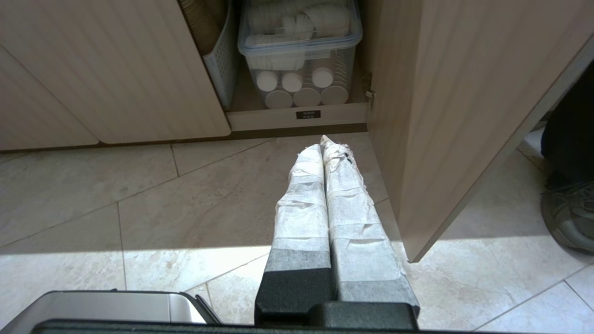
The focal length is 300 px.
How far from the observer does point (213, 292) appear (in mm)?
690

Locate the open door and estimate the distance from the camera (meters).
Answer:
[445,106], 0.396 meters

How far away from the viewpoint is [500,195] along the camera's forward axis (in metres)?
0.756

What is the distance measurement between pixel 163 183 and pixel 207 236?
23.5 centimetres

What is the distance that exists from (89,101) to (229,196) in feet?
1.424

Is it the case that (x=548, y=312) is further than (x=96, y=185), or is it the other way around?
(x=96, y=185)

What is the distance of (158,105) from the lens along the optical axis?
783 millimetres

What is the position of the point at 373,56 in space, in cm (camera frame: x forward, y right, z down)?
(69.6, 17.3, -25.7)

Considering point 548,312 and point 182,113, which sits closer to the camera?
point 548,312

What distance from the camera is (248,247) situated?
74.4 cm

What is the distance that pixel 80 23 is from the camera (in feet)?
1.922

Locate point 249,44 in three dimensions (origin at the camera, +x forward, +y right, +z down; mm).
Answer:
(723, -120, -298)

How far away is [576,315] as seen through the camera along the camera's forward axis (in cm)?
59.2

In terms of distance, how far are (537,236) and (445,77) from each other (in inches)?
21.66

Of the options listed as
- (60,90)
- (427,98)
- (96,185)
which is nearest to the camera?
(427,98)

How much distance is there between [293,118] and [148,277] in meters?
0.556

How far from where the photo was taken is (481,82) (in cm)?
31.4

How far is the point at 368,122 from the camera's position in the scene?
0.834m
